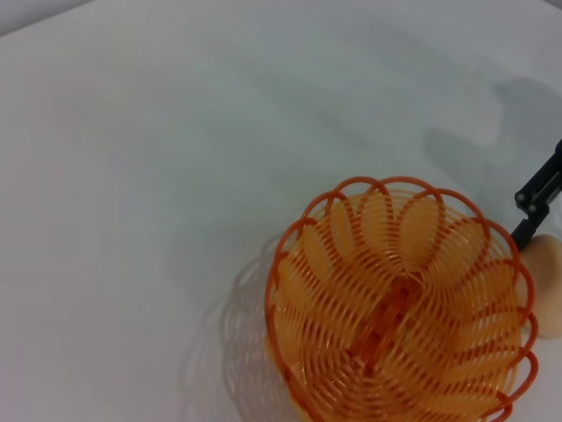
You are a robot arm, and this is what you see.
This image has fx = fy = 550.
Relative to the camera, is the spot at pixel (71, 305) farther off than the spot at pixel (82, 192)? Reply YES or NO.
NO
Find the distance between the spot at pixel (66, 164) and the camera. Report lengths in centimetres. Number only.
33.2
How far off is the spot at pixel (491, 142) from whoever took this picture in centimetres? Number only.
48.6
Give me the range from the camera to the spot at pixel (113, 355). Report lengths in centimetres. Number only.
26.4
Guess how far the spot at pixel (152, 209) is from the lens. Report lengths in centimetres. Number only.
32.8
Could you estimate how far the spot at pixel (106, 170) is from the camera in centimetres? Number only.
33.7
The spot at pixel (66, 164) from the spot at pixel (71, 305), distance in centimetres? Number only.
9.8
